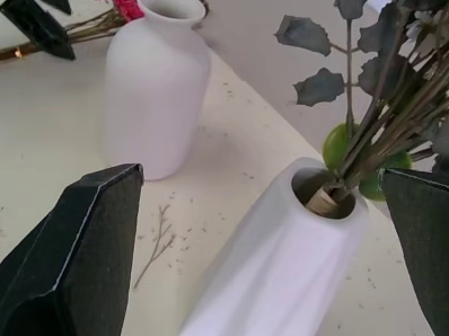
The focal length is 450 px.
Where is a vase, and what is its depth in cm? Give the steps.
Position in the image: (273, 276)
Opposite edges: (224, 246), (332, 299)
Span in the image = √((332 − 224)² + (299 − 246)²) = 120 px
Physical span ≈ 6.0 cm
Distance from the camera = focal length × physical span ÷ span in the image = 450 × 6.0 ÷ 120 = 22.5 cm
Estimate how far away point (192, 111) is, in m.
0.329
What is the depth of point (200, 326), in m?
0.249
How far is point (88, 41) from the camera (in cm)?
48.2
